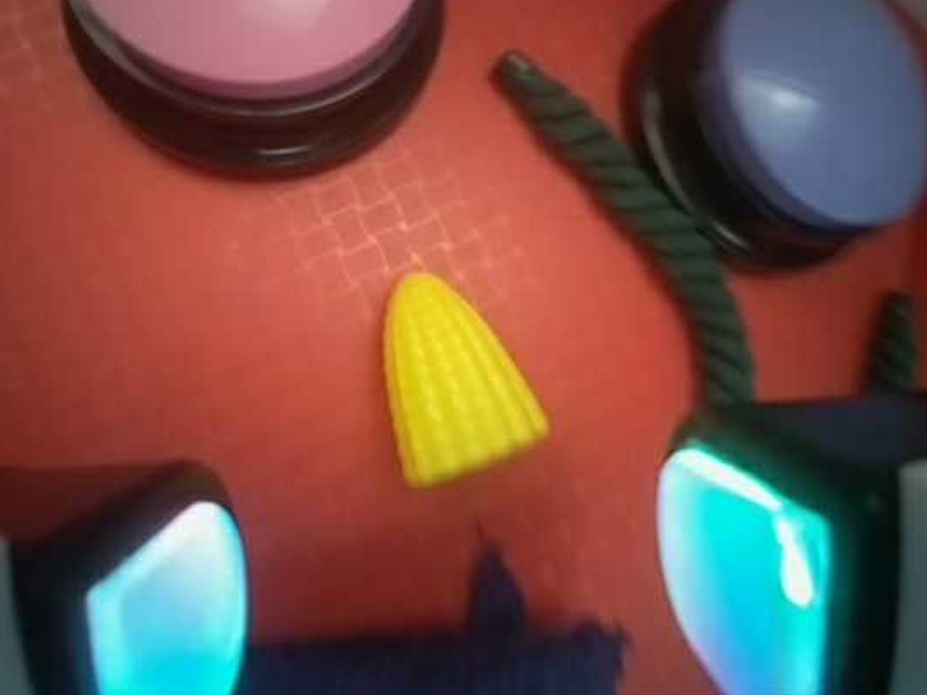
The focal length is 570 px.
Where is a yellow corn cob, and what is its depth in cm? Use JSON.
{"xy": [466, 412], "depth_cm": 11.0}
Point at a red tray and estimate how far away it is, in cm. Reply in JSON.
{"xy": [139, 308], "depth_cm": 12.3}
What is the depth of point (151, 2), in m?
0.10
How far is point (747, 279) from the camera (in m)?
0.16
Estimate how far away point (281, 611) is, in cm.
12.4
